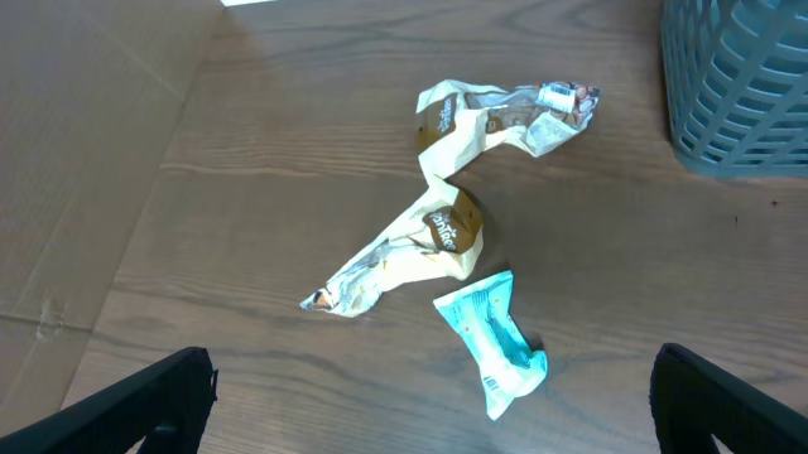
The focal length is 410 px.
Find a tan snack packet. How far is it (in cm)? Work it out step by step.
Position in the image: (472, 117)
Edges: (417, 128), (580, 131)
Span in the image = sqrt((580 - 417)^2 + (131 - 128)^2) = 163 px
True span: about 19.1 cm
Distance = focal length * true span / span in the image = 410 * 19.1 / 163 = 48.0 cm
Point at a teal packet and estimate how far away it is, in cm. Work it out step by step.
Position in the image: (472, 308)
Edges: (471, 285), (524, 395)
Span in the image = sqrt((524 - 471)^2 + (395 - 285)^2) = 122 px
True span: about 11.4 cm
Distance = focal length * true span / span in the image = 410 * 11.4 / 122 = 38.3 cm
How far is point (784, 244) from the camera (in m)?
0.386
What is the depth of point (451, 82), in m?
0.542
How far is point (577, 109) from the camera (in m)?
0.464
